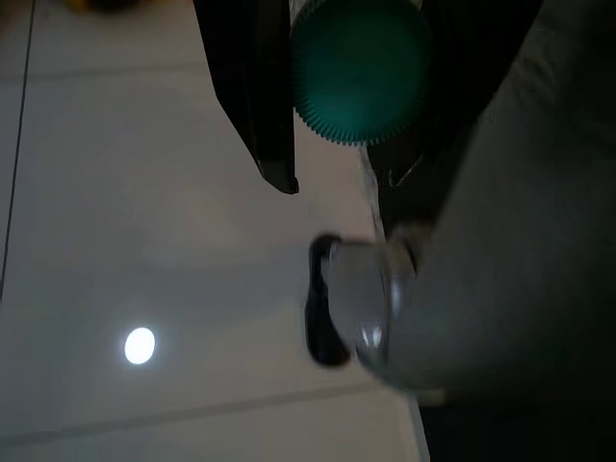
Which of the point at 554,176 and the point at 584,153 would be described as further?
the point at 554,176

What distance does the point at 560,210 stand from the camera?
94 mm

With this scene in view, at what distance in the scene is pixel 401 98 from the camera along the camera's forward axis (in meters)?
0.076

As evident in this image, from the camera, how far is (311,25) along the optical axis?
0.073m

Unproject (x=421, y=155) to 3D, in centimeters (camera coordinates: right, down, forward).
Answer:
(2.4, -1.5, 8.4)

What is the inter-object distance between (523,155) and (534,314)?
2.29 inches

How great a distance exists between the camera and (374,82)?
74mm

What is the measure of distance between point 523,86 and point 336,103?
0.033 m

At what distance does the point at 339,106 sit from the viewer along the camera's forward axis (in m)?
0.077

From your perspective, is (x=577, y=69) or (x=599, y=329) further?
(x=599, y=329)

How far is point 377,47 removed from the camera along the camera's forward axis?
0.233 ft

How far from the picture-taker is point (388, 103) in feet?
0.251

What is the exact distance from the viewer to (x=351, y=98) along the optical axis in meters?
0.076

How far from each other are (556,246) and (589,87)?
0.177ft

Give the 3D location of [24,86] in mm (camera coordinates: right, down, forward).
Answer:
(-444, -220, 608)
